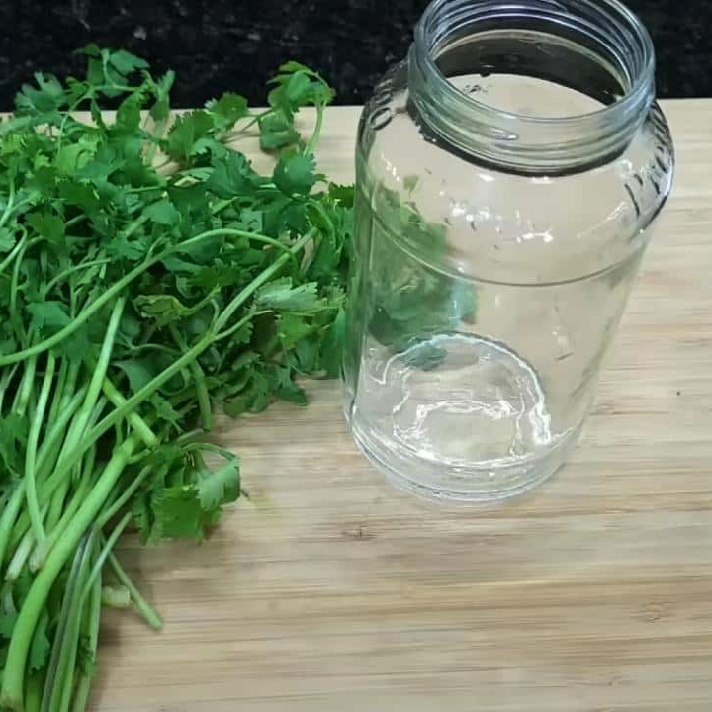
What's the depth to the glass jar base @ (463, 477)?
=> 67.3 cm
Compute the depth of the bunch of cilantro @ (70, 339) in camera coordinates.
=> 64.4 cm
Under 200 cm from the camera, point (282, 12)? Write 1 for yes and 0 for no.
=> 1
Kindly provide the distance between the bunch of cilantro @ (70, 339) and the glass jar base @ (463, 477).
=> 15.0 cm
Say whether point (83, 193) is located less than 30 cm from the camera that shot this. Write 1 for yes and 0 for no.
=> 0
